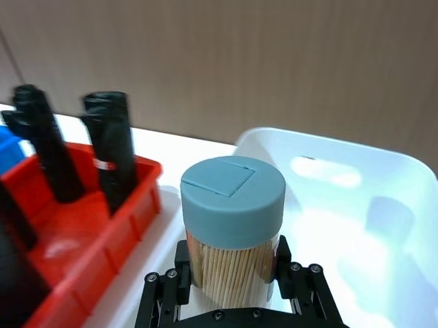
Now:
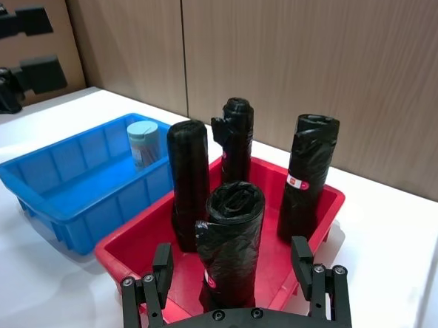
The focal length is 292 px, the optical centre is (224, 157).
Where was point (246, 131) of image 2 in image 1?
[46, 117]
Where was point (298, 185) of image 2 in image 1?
[105, 167]
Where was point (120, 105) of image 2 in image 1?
out of view
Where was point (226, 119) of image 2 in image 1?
[16, 110]
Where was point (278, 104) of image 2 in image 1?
[116, 81]
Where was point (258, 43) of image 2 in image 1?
[74, 19]
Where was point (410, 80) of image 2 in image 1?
[219, 41]
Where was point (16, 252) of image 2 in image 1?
out of view
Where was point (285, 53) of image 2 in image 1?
[104, 26]
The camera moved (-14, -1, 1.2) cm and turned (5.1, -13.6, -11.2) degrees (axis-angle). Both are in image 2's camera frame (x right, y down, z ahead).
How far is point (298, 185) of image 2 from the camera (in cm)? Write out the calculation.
Same point in image 1: (105, 167)
Lens distortion: small
With the camera's turn undone = (105, 167) rotated by (-5.1, 13.6, 11.2) degrees = (177, 176)
Shift in x = 177 - 298 = -121 px
Pixels from centre = 177 - 224 = -47 px
Depth = (focal length × move right - pixels from centre × move ahead) / shift = (292 × (-14) - (-47) × 1.2) / (-121) = (-4088 - (-56.4)) / (-121) = -4031.6 / (-121) = 33.3 cm
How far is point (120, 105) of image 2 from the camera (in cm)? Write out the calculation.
Same point in image 1: out of view, so can't triangulate
Depth ≈ 75.8 cm
